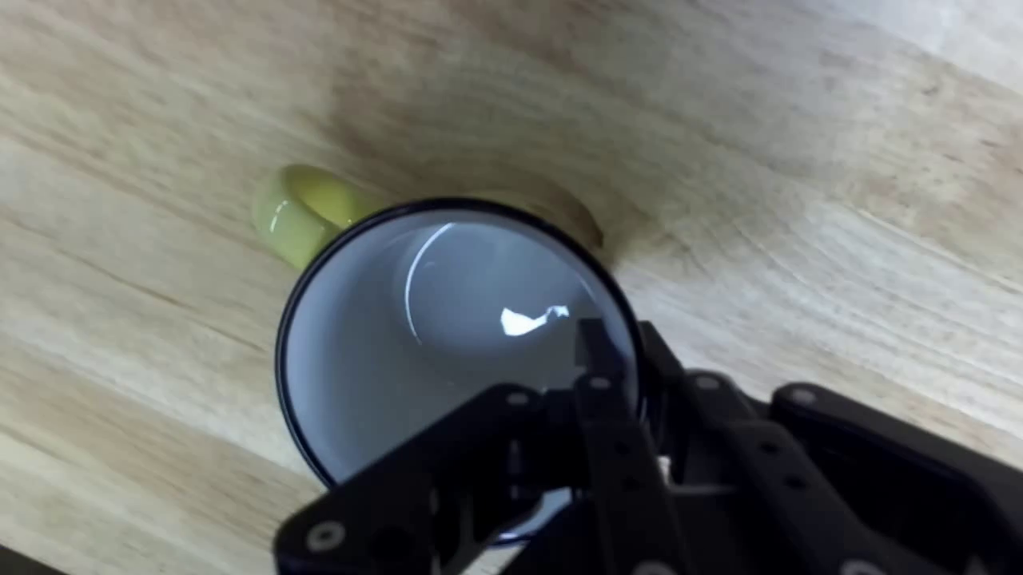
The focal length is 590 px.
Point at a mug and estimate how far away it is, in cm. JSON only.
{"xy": [479, 279], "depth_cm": 20.9}
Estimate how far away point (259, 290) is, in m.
0.245
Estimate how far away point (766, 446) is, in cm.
9.8
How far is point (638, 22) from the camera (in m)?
0.197
